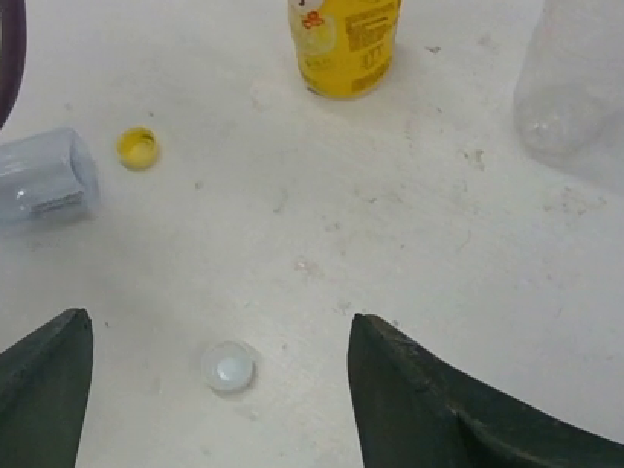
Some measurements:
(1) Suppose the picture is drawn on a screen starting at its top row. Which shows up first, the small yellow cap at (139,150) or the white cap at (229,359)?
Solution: the small yellow cap
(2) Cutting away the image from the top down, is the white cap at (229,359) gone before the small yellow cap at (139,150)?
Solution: no
